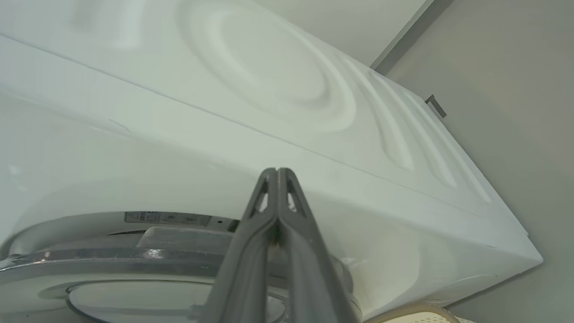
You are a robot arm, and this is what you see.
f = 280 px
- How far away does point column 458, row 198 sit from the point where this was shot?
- ~35.0 cm
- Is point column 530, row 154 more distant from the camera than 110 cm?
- no
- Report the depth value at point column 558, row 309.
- ~36.7 cm
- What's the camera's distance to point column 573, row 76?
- ~46.8 cm
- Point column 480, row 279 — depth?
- ~39.4 cm
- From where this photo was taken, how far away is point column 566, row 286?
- ~37.0 cm
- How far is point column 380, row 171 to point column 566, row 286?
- ~34.2 cm
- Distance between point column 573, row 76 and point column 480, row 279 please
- ~37.0 cm
